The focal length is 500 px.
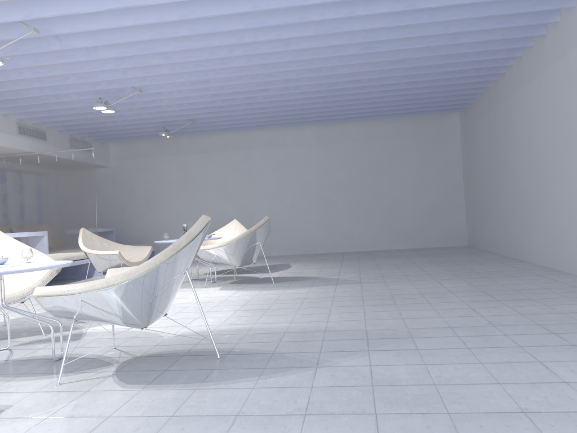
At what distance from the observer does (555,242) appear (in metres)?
5.28

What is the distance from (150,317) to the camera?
8.09 feet

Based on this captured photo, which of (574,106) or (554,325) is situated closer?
(554,325)

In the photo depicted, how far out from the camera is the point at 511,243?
22.2 ft

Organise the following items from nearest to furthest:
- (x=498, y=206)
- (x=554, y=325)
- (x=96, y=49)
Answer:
(x=554, y=325) < (x=96, y=49) < (x=498, y=206)

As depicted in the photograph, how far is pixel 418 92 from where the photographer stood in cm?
740

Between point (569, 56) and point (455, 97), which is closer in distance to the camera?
point (569, 56)

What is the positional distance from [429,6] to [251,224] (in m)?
6.30

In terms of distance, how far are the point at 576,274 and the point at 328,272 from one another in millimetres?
2724

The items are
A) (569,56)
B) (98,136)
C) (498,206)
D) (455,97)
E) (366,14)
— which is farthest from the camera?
(98,136)

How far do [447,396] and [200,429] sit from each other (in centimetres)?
92

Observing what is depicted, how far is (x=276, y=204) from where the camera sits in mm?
9892

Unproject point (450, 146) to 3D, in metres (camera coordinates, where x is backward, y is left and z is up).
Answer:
(-9.47, -3.07, 1.33)

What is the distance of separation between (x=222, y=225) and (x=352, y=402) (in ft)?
27.3

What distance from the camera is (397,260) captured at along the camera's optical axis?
288 inches

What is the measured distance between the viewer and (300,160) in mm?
9834

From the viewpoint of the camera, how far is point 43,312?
455cm

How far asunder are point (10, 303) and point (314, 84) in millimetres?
4785

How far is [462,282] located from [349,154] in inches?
207

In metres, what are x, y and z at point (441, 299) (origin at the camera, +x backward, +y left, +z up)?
(-3.93, -1.20, -0.65)

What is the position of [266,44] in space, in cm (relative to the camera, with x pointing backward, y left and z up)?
(-520, 23, 179)

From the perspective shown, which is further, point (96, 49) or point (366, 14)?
point (96, 49)

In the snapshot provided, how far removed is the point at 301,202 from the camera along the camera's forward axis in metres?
9.83
